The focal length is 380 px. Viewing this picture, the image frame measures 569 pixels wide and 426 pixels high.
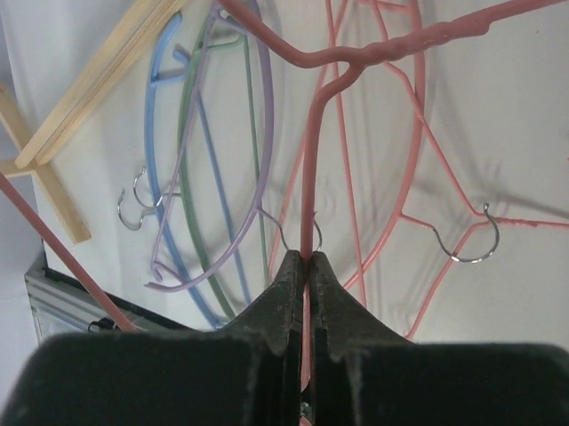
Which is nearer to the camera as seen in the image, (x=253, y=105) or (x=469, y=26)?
(x=469, y=26)

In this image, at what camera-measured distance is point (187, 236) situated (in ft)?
1.644

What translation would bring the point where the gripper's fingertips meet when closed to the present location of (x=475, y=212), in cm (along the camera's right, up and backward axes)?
(15.4, 1.7, -16.8)

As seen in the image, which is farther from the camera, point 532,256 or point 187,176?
point 187,176

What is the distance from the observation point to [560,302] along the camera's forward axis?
305mm

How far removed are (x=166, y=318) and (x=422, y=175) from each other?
42.5 cm

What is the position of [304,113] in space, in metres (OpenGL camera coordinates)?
(0.020, 0.097, -0.371)

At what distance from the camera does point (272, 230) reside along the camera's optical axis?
431mm

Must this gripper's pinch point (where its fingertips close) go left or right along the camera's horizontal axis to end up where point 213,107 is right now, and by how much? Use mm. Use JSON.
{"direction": "left", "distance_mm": 85}

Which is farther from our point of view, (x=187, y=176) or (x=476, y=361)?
(x=187, y=176)

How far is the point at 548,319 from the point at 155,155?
45.5 centimetres

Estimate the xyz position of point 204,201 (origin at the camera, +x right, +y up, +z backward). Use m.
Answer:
(-0.096, 0.013, -0.469)

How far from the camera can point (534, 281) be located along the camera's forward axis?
310 mm

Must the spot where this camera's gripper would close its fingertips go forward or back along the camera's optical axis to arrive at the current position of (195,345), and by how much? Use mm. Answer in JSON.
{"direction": "back", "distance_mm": 116}

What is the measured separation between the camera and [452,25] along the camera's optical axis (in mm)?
280

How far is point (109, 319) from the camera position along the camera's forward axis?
2.095 feet

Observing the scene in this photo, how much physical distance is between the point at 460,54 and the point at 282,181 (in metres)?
0.203

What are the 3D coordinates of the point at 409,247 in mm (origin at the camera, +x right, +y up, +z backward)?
(119, -33, -357)

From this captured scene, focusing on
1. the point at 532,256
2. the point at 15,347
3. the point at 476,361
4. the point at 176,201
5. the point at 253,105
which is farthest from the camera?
the point at 15,347

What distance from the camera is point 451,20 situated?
284 millimetres

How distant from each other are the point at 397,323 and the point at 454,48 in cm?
26.3

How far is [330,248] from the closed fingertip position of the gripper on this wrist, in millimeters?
257

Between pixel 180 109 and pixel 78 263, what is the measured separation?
0.351 meters

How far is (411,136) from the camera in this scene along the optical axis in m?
0.327

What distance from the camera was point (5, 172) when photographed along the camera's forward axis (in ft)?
1.829

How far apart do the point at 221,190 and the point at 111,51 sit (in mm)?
196

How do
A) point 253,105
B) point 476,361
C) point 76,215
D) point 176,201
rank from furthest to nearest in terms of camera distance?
point 76,215 > point 176,201 > point 253,105 > point 476,361
